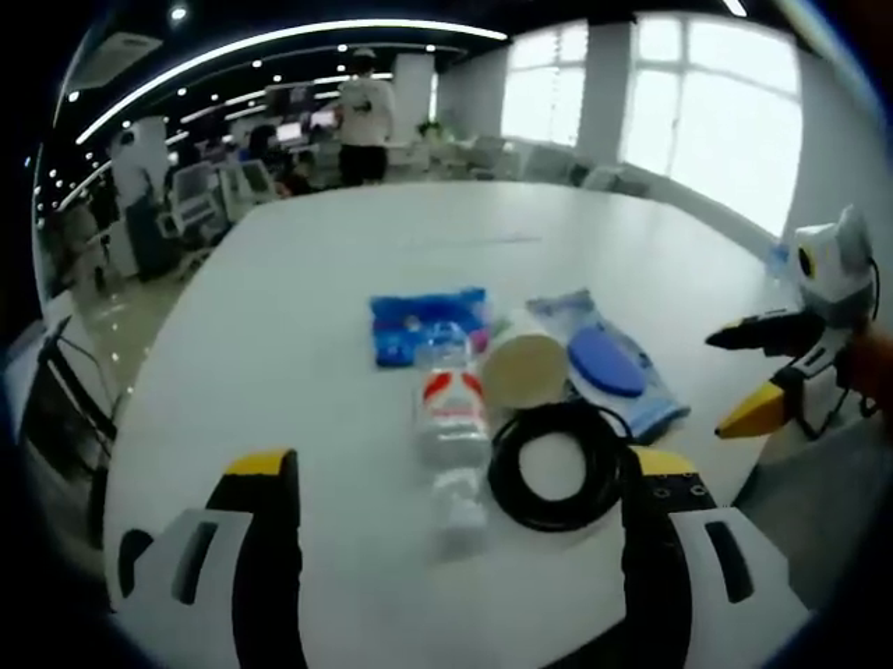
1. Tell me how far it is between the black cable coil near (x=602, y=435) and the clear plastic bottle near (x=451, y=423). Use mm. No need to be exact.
~134 mm
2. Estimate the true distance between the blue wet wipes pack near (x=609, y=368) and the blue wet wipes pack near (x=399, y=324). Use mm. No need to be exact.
~230 mm
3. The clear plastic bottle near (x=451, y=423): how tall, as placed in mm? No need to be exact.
~55 mm
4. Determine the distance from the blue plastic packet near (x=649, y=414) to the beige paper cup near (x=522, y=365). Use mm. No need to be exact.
~140 mm
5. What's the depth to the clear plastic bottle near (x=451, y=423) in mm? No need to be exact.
~181 mm
